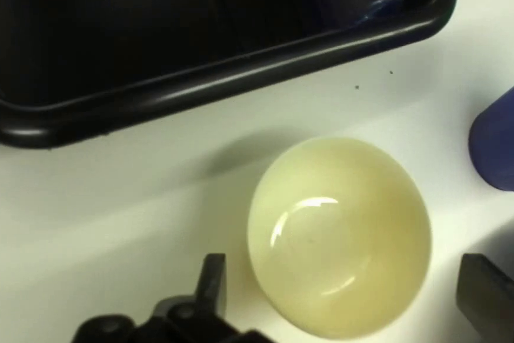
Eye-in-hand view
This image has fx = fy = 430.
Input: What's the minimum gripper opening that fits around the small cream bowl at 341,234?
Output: 8.0 cm
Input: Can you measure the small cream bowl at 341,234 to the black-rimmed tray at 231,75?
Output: 9.0 cm
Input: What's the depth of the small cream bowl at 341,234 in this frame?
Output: 20.8 cm
